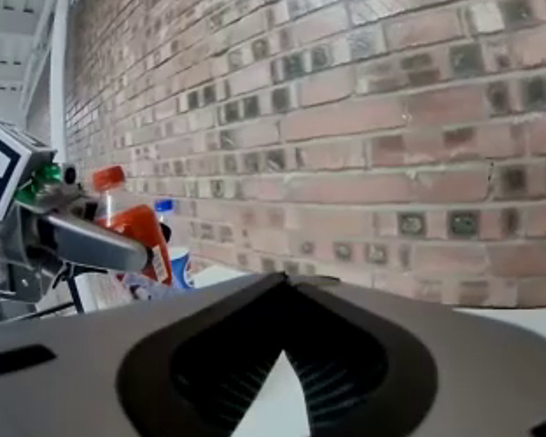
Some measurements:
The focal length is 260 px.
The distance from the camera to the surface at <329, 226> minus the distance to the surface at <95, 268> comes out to 0.28 meters.
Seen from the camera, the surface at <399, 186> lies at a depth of 0.41 meters.
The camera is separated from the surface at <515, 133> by 0.28 meters.
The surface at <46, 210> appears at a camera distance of 0.20 meters.
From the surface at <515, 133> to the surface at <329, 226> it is 0.35 meters.
